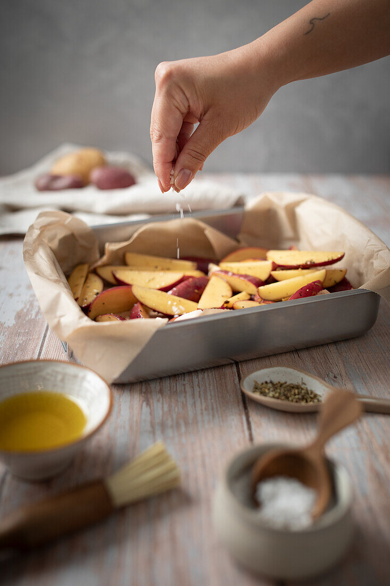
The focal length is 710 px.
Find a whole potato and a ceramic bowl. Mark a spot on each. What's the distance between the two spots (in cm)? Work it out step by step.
Whole potato: pixel (79, 163), depth ≈ 113.4 cm
Ceramic bowl: pixel (280, 541), depth ≈ 41.1 cm
Offset across the image ≈ 42.0 cm
Depth offset = 113.4 - 41.1 = 72.3 cm
Total distance = sqrt(offset across the image^2 + depth offset^2) = sqrt(42.0^2 + 72.3^2) = 83.6 cm
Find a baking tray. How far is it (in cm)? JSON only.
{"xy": [245, 322], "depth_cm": 57.7}
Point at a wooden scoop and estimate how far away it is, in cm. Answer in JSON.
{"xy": [314, 452], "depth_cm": 44.6}
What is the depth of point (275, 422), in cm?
54.0
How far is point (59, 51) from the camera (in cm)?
123.7
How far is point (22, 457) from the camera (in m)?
0.456
